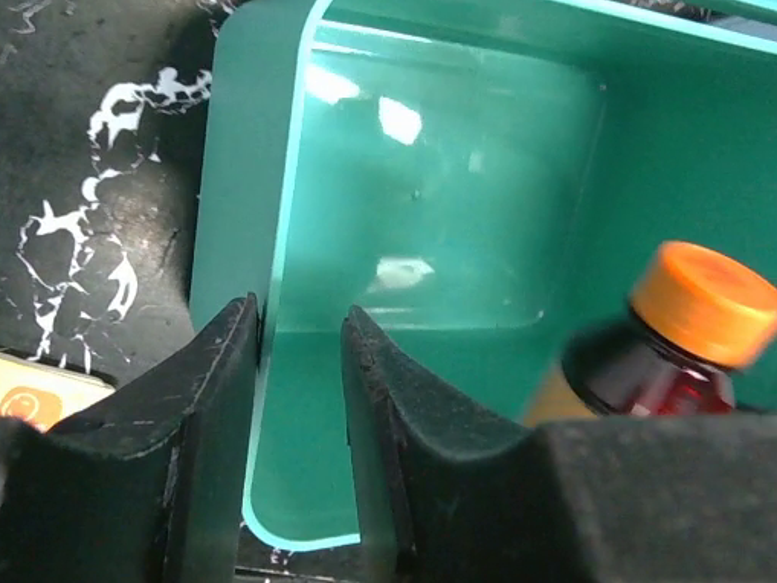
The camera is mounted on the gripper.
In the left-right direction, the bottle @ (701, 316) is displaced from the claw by 9 cm to the right.
